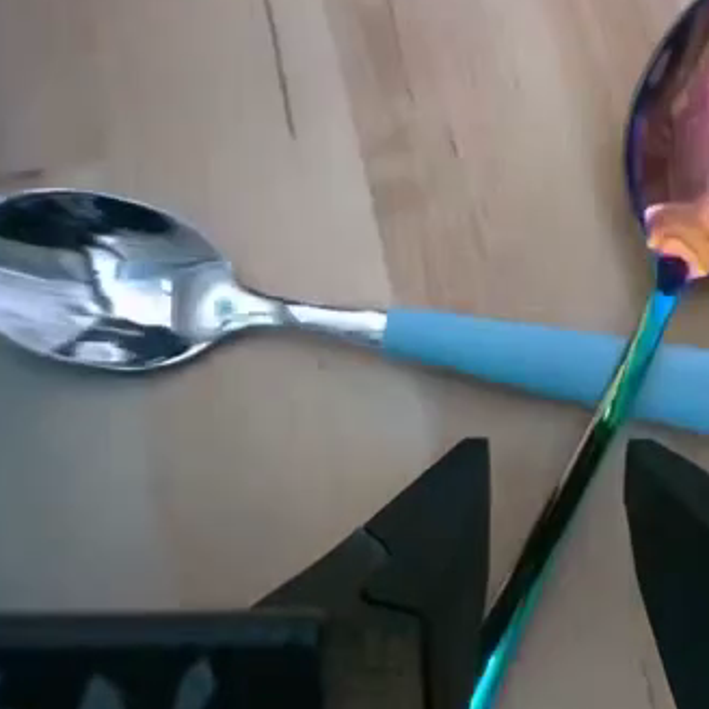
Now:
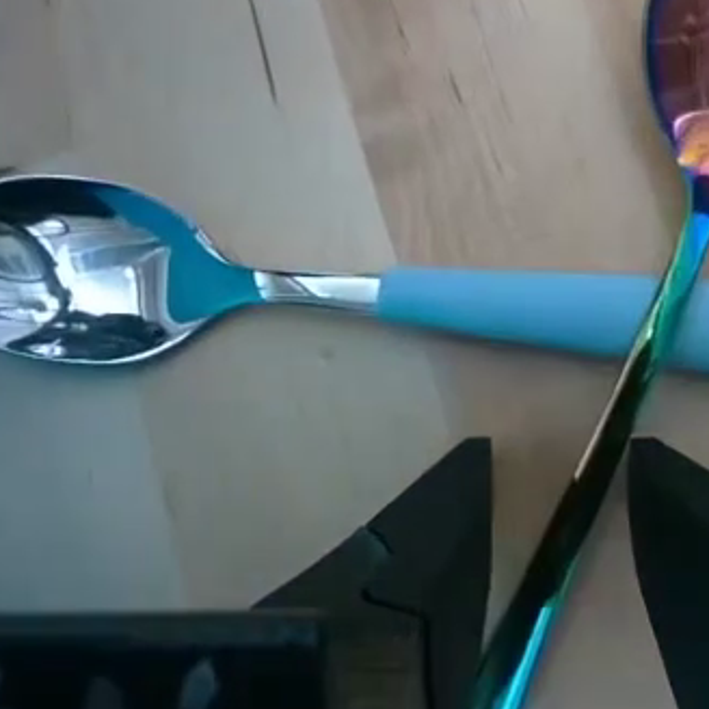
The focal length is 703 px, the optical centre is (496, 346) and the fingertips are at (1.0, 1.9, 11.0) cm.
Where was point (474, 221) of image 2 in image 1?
[464, 268]
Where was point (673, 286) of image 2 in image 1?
[639, 349]
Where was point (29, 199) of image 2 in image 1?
[63, 208]
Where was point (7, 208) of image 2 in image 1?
[42, 214]
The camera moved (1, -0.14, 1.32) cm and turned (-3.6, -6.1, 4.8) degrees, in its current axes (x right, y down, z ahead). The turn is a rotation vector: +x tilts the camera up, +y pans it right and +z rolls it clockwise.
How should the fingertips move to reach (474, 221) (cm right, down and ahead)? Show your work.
Match in image 1: (464, 268)
Lens distortion: small
Without the rotation = (464, 268) rotated by (3.6, 6.1, -4.8) degrees = (531, 223)
Shift in x = 531 - 474 = 57 px
Pixels from centre = 531 - 496 = 35 px
Depth = (focal length × move right - pixels from centre × move ahead) / shift = (703 × 1 - 35 × 1.32) / 57 = (703 - 46.2) / 57 = 656.8 / 57 = 11.5 cm
Right of the camera = (x - centre x) × depth / focal length = (474 - 496) × 11.5 / 703 = -0.4 cm
Down from the camera = (y - centre y) × depth / focal length = (221 - 346) × 11.5 / 703 = -2.0 cm
From the fingertips = (right, down, depth) - fingertips = (-0.4, -2.0, 11.5) - (1.0, 1.9, 11.0) = (-1.4, -3.9, 0.5) cm
If I closed now, would that point be between the fingertips? no
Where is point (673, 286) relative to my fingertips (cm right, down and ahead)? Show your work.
Match in image 1: (639, 349)
Lens distortion: small
Without the rotation = (639, 349) rotated by (3.6, 6.1, -4.8) degrees = (717, 289)
Shift in x = 717 - 673 = 44 px
Pixels from centre = 717 - 496 = 221 px
Depth = (focal length × move right - pixels from centre × move ahead) / shift = (703 × 1 - 221 × 1.32) / 44 = (703 - 291.72) / 44 = 411.28 / 44 = 9.3 cm
Right of the camera = (x - centre x) × depth / focal length = (673 - 496) × 9.3 / 703 = 2.3 cm
Down from the camera = (y - centre y) × depth / focal length = (286 - 346) × 9.3 / 703 = -0.8 cm
From the fingertips = (right, down, depth) - fingertips = (2.3, -0.8, 9.3) - (1.0, 1.9, 11.0) = (1.3, -2.7, -1.7) cm
If I closed now, would that point be between the fingertips? no
